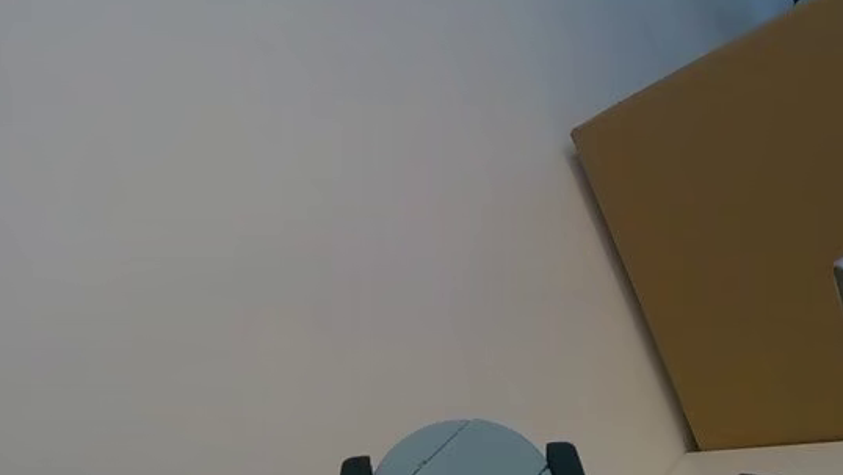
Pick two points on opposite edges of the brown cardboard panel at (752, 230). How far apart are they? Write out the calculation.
Physical size ≈ 54.4 cm
Opposite edges: (752, 32), (752, 445)
Apparent size = 445 - 32 = 413 px
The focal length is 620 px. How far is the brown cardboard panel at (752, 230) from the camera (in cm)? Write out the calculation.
Depth = focal length · physical size / apparent size = 620 · 54.4 / 413 = 81.7 cm
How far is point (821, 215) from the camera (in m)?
0.72
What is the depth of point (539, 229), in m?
0.83
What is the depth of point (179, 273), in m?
0.50
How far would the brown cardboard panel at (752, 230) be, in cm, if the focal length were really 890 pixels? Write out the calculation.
Depth = focal length · physical size / apparent size = 890 · 54.4 / 413 = 117.2 cm
